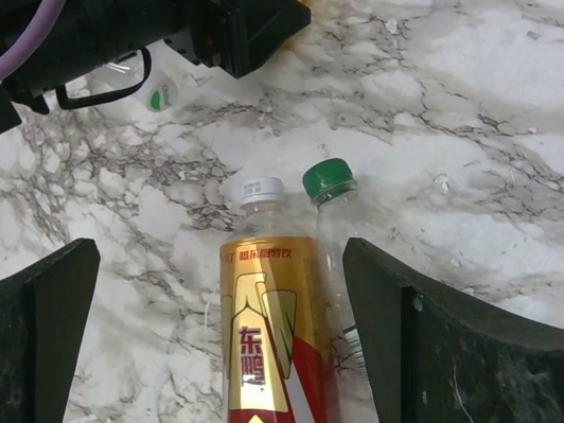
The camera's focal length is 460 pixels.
[request] How far should you strafe to line up with the bottle at (x=277, y=366) (centimetres)?
[reply] 2.9 cm right
[request] How far the fingers are from the green cap (centimetres)?
[reply] 16.0 cm
[request] Depth reading at the bottle at (x=277, y=366) (centimetres)?
[reply] 26.5 cm
